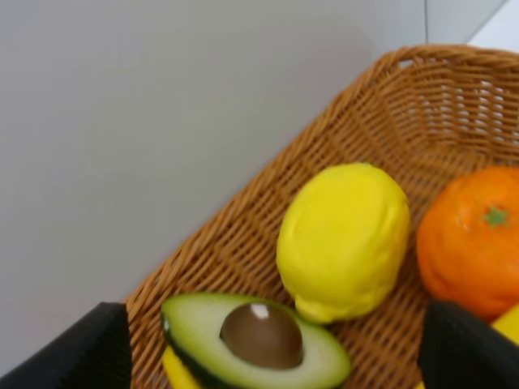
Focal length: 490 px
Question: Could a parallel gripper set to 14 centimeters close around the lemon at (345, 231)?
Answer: Yes.

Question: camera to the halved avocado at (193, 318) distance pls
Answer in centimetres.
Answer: Roughly 22.0 centimeters.

